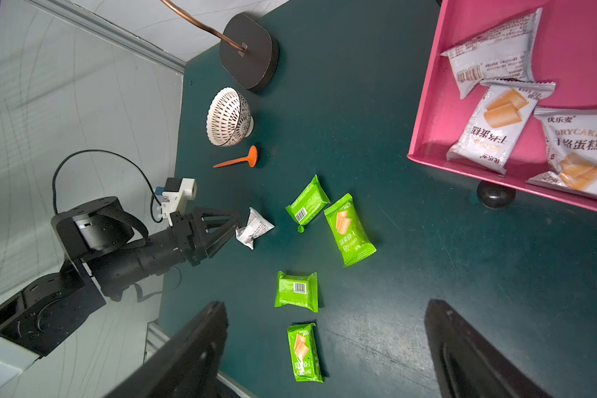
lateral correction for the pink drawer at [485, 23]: 6.1 inches to the right
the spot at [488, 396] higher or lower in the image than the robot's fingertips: Lower
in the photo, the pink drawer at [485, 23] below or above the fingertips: Above
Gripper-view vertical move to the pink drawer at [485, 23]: Up
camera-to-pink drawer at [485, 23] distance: 8.8 inches
